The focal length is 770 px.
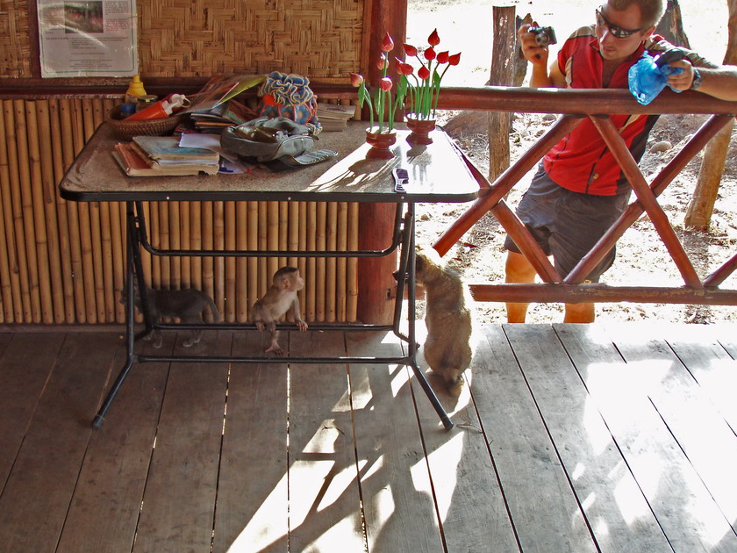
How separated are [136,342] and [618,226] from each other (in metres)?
2.28

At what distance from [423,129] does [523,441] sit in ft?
4.17

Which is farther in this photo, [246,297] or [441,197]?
[246,297]

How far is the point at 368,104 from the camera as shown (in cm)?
325

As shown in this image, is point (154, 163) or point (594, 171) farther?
point (594, 171)

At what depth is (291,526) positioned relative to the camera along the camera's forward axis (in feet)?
8.29

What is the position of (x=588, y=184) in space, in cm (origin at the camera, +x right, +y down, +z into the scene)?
(100, -42, 354)

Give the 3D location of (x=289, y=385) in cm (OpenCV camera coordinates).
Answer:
(-34, 46, 327)

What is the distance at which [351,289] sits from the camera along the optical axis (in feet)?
12.3

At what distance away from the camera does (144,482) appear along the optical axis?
2.68m

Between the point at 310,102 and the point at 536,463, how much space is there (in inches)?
64.6

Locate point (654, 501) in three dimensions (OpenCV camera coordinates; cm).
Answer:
(101, 79, 271)

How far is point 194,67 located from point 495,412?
1.93 m

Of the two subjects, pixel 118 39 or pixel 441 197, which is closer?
pixel 441 197

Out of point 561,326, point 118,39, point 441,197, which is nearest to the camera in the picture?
point 441,197

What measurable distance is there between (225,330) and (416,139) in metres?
1.29

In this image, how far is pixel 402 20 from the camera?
10.8 feet

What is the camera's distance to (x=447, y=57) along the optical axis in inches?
110

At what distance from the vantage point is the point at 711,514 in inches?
105

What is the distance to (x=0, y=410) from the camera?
3.02m

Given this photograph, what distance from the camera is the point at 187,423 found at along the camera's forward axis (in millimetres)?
3001

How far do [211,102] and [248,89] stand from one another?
0.94ft

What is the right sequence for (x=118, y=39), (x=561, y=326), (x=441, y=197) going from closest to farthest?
(x=441, y=197)
(x=118, y=39)
(x=561, y=326)
